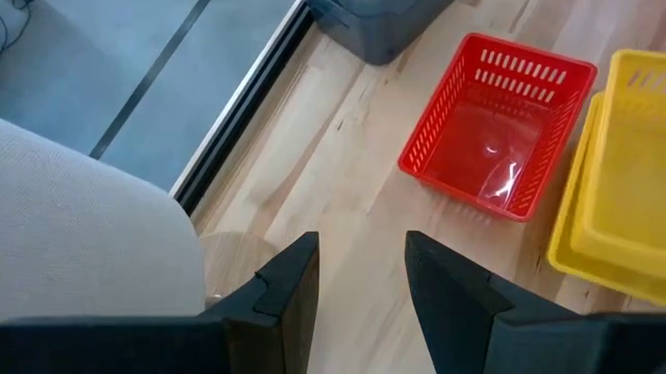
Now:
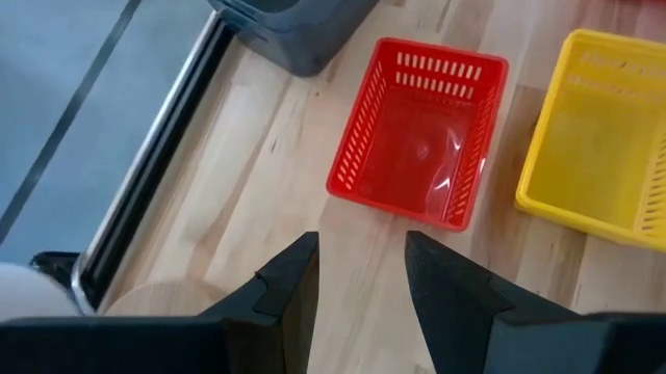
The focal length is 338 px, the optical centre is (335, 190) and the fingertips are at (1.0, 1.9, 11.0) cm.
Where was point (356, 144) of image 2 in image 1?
[429, 130]
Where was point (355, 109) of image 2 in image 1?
[434, 98]
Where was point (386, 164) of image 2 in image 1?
[454, 154]
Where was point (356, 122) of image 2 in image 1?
[433, 109]
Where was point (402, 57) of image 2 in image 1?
[486, 54]
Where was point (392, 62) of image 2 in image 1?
[476, 58]
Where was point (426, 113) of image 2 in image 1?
[499, 112]
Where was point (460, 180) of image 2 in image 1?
[527, 177]
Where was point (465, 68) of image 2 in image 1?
[549, 70]
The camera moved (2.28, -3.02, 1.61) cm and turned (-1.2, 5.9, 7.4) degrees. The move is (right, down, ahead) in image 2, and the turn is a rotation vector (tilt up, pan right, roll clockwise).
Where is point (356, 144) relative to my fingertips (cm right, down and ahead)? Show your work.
Same point in image 1: (429, 130)
Lens distortion: small
With the camera's turn undone = (429, 130) rotated by (1.2, -5.9, -7.4) degrees = (384, 115)
Disparity in y = 115 - 144 = -29 px
Pixels from centre = 115 - 190 = -75 px
Depth = (focal length × move down - pixels from centre × move ahead) / disparity = (338 × (-3.02) - (-75) × 1.61) / (-29) = (-1020.76 - (-120.75)) / (-29) = -900.01 / (-29) = 31.0 cm
Right of the camera = (x - centre x) × depth / focal length = (356 - 335) × 31.0 / 338 = 1.9 cm
Down from the camera = (y - centre y) × depth / focal length = (144 - 190) × 31.0 / 338 = -4.2 cm
From the fingertips = (right, down, depth) - fingertips = (1.9, -4.2, 31.0) - (1.0, 1.9, 11.0) = (0.9, -6.1, 20.0) cm
Between the fingers? no
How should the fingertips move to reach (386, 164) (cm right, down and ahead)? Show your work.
Same point in image 1: (454, 154)
Lens distortion: small
With the camera's turn undone = (454, 154) rotated by (1.2, -5.9, -7.4) degrees = (411, 136)
Disparity in y = 136 - 164 = -28 px
Pixels from centre = 136 - 190 = -54 px
Depth = (focal length × move down - pixels from centre × move ahead) / disparity = (338 × (-3.02) - (-54) × 1.61) / (-28) = (-1020.76 - (-86.94)) / (-28) = -933.82 / (-28) = 33.4 cm
Right of the camera = (x - centre x) × depth / focal length = (386 - 335) × 33.4 / 338 = 5.0 cm
Down from the camera = (y - centre y) × depth / focal length = (164 - 190) × 33.4 / 338 = -2.6 cm
From the fingertips = (right, down, depth) - fingertips = (5.0, -2.6, 33.4) - (1.0, 1.9, 11.0) = (4.0, -4.5, 22.4) cm
Between the fingers? no
